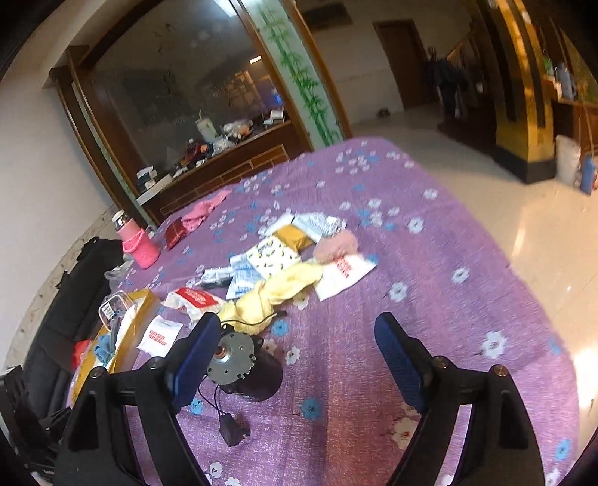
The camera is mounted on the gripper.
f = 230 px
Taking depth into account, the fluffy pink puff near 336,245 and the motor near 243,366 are 174 mm apart.
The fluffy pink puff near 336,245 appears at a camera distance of 276 mm.
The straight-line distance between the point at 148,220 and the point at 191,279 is 1657 mm.
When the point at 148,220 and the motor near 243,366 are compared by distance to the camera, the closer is the motor near 243,366.
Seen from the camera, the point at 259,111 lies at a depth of 1197 mm.
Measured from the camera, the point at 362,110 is 3671 mm away.
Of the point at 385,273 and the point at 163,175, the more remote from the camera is the point at 163,175.
